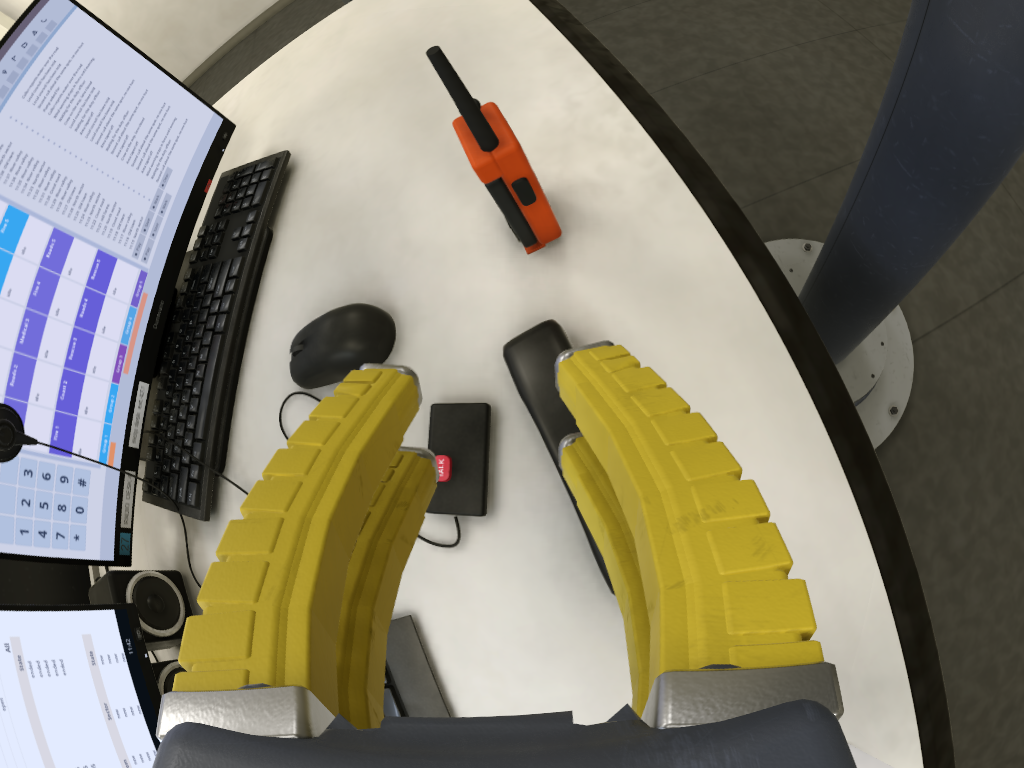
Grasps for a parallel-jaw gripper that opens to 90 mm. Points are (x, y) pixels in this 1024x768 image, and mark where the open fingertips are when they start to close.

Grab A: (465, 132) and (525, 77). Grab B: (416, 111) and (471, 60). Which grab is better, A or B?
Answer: B

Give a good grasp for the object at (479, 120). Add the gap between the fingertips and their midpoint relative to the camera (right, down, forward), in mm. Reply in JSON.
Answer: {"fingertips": [[400, 82], [503, 76]], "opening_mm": 72, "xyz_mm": [-36, -175, 237]}

